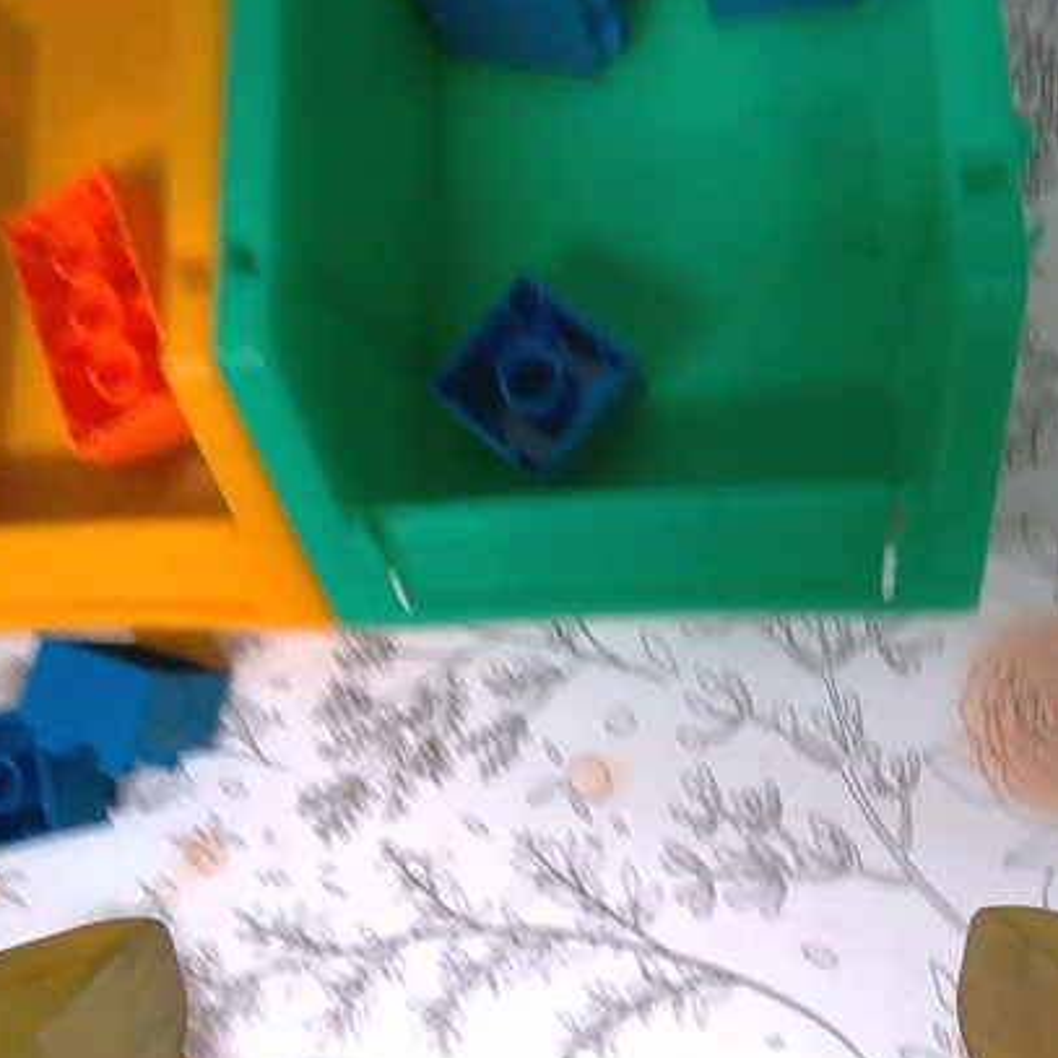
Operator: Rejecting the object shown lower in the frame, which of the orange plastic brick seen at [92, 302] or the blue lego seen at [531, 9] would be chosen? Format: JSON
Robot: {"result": "the blue lego"}
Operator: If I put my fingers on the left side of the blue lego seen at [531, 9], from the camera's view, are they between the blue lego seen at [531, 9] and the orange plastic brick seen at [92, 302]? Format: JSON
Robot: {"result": "yes"}
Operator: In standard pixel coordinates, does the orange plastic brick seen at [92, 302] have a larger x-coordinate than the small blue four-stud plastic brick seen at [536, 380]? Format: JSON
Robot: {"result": "no"}
